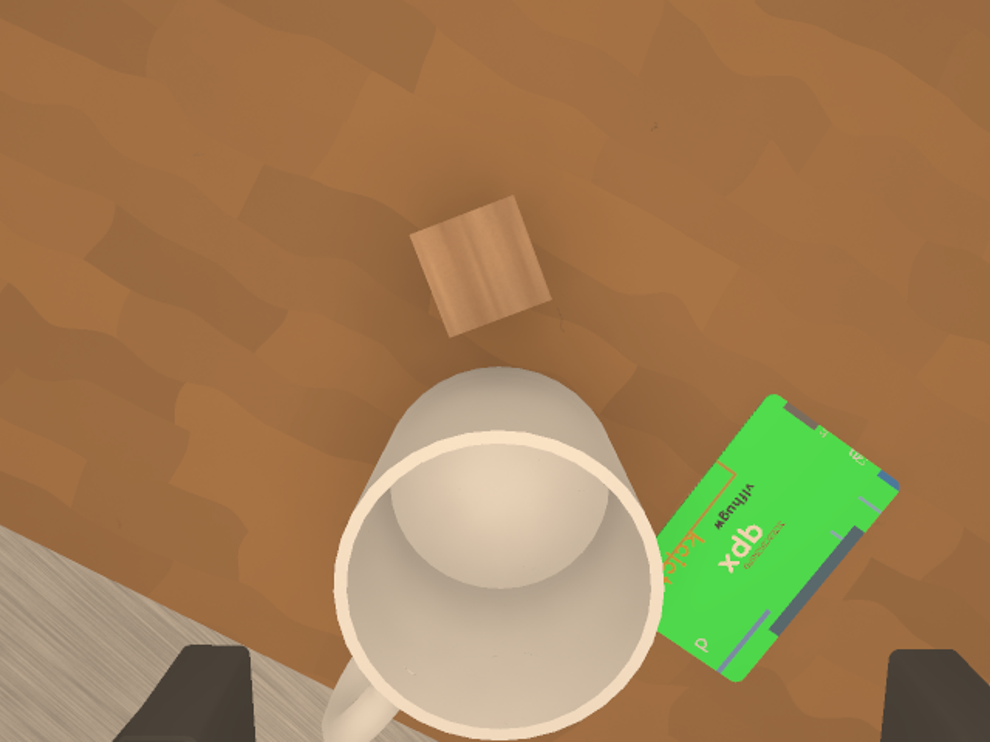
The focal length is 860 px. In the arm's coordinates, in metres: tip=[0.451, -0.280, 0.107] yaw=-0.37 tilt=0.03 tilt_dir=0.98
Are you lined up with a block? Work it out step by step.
Block: at (481, 266)
Spot straight below the gripper: (536, 473)
Offset right in the picture ≈ -0.017 m
Offset up in the picture ≈ 0.068 m
Picture right, in the arm's axes = (cos(yaw), sin(yaw)) = (cos(-0.37), sin(-0.37)) = (0.932, -0.362)
Picture up, in the arm's axes = (-sin(yaw), cos(yaw)) = (0.362, 0.932)
Move = offset right * picture right + offset up * picture up = -0.017 * (0.932, -0.362) + 0.068 * (0.362, 0.932) = (0.009, 0.070) m
Target = tip + move = (0.451, -0.280) + (0.009, 0.070) = (0.460, -0.210) m
Length of the move = sqrt(0.009^2 + 0.070^2) = 0.071 m
Lined up (within 0.02 m)? 0.071 >= 0.02, so no
